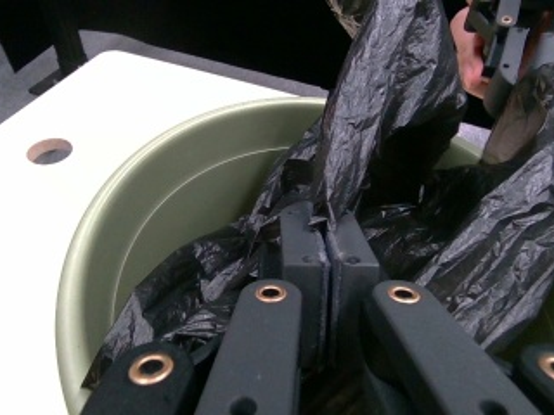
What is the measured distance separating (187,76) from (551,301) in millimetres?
548

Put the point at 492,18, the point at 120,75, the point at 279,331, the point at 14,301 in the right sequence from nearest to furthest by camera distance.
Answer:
1. the point at 279,331
2. the point at 492,18
3. the point at 14,301
4. the point at 120,75

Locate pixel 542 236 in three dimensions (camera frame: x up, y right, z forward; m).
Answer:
(-0.008, 0.079, 0.109)

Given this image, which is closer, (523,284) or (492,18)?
(523,284)

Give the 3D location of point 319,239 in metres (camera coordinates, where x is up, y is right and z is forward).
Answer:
(-0.008, 0.011, 0.093)

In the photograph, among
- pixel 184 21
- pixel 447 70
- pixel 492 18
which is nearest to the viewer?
pixel 447 70

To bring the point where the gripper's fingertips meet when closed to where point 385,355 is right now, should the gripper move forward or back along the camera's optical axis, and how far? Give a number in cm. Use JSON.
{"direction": "back", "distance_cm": 4.5}

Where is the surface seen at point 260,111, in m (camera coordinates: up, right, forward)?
(0.054, -0.009, 0.211)

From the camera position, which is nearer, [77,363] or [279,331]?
[279,331]

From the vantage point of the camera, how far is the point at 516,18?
0.201m

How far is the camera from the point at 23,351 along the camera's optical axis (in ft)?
0.981

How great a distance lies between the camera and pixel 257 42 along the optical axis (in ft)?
3.870

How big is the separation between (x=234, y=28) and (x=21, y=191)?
97.5 cm

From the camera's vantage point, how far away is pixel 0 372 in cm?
28.8

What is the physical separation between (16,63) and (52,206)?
1.359 meters

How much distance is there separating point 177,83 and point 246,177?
39.9cm

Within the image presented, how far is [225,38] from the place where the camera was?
1238 millimetres

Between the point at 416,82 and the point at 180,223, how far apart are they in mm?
141

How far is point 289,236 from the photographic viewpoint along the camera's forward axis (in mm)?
93

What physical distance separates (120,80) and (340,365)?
0.583m

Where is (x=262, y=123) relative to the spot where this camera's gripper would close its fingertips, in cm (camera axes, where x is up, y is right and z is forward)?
(5.6, -1.9, 10.3)

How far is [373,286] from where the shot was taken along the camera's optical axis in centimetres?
8.1

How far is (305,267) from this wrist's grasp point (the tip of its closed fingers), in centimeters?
3.3

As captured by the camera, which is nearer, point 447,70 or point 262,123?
point 447,70

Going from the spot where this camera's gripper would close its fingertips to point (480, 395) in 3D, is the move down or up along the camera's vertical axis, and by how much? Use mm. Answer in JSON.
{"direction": "down", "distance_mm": 17}

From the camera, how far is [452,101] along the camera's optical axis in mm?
144

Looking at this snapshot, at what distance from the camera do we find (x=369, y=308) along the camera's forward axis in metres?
0.072
